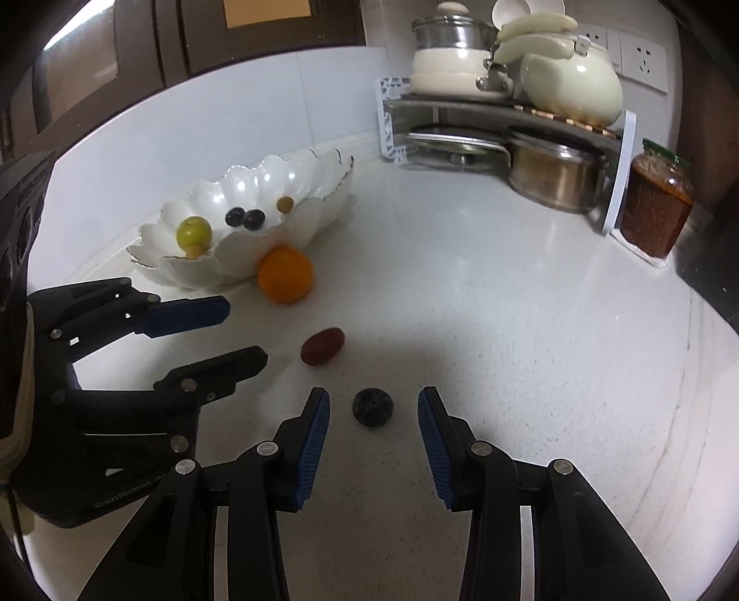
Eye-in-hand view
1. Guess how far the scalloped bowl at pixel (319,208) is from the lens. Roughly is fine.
23 cm, roughly.
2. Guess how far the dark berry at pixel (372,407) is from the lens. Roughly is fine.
15 cm, roughly.
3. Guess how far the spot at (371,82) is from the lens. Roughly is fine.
41 cm, roughly.
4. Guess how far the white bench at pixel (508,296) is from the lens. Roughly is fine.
21 cm, roughly.
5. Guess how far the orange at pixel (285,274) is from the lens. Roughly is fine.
21 cm, roughly.
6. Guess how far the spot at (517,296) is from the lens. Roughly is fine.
21 cm, roughly.
